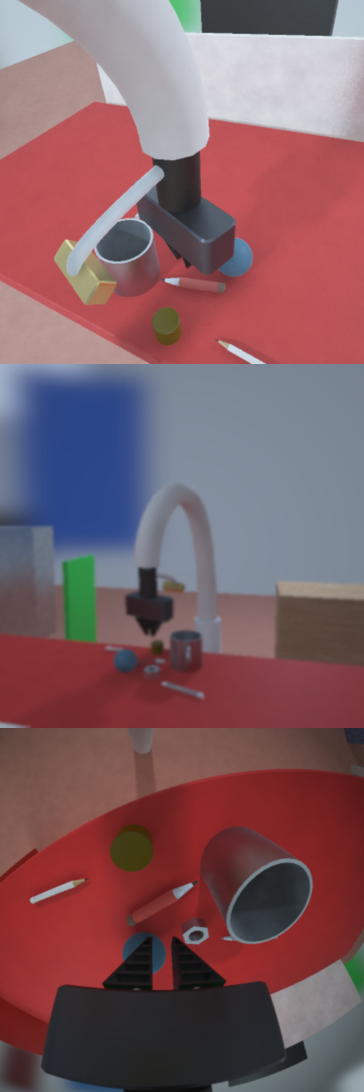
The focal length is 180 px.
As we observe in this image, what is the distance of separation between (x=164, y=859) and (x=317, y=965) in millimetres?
600

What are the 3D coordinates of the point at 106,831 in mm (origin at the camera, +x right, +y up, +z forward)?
(-68, 74, 144)

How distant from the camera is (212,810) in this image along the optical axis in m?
0.15

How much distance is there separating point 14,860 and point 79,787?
71.9 centimetres

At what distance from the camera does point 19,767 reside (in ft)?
1.52

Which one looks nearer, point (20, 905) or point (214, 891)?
point (214, 891)

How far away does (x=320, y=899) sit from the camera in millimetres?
254

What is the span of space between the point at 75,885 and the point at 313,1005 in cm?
79.3

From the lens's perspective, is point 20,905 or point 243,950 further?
point 243,950

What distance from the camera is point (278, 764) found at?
747mm

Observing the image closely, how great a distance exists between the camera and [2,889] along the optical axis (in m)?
0.15

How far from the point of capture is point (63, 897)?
17.8cm

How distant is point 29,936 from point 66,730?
42.47 inches

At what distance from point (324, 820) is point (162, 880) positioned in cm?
23.3

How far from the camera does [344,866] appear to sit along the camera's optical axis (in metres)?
0.21

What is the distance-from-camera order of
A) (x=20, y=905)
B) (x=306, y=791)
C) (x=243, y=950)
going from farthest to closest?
(x=243, y=950) > (x=20, y=905) > (x=306, y=791)

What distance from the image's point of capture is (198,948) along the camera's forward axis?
27.4 cm

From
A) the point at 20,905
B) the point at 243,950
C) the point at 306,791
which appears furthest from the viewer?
the point at 243,950

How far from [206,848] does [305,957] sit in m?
0.41

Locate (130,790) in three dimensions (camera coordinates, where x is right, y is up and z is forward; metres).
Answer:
(-0.245, 0.643, 0.771)

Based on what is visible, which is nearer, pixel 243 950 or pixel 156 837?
pixel 156 837

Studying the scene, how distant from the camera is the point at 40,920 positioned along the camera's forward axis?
192mm

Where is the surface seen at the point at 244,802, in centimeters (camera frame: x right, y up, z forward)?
(6.6, 10.4, 14.6)
